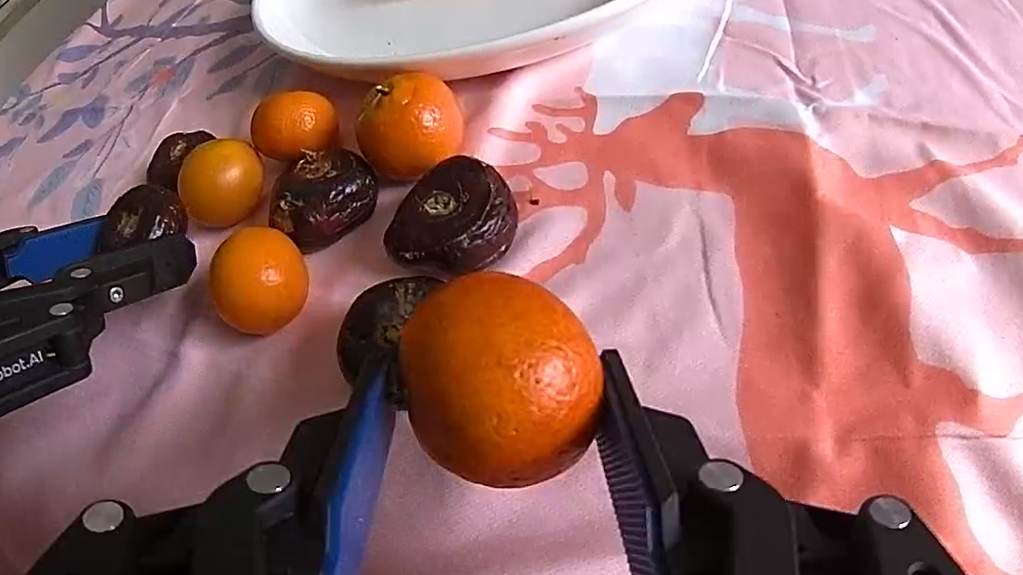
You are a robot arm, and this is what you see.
**For the orange at (497, 364), is its width over 0.09 meters?**
no

**The orange at (497, 364) vs the white plate, which is nearer the lens?**
orange

